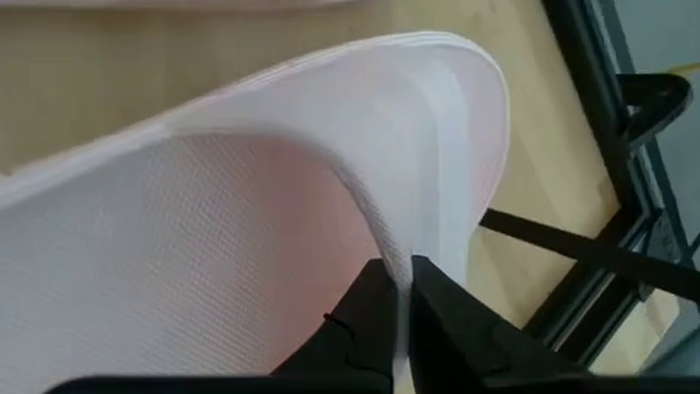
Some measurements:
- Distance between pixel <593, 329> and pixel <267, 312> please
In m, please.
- About 0.348 m, straight-line.
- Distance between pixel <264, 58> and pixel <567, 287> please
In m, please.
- About 0.318 m, straight-line.
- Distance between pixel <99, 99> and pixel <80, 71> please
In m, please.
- About 0.010 m, straight-line.
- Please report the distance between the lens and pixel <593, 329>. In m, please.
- 0.396 m or so.
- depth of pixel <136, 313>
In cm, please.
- Looks like 14.2 cm.
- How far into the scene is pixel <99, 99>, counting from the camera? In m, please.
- The camera is 0.161 m from pixel <99, 99>.
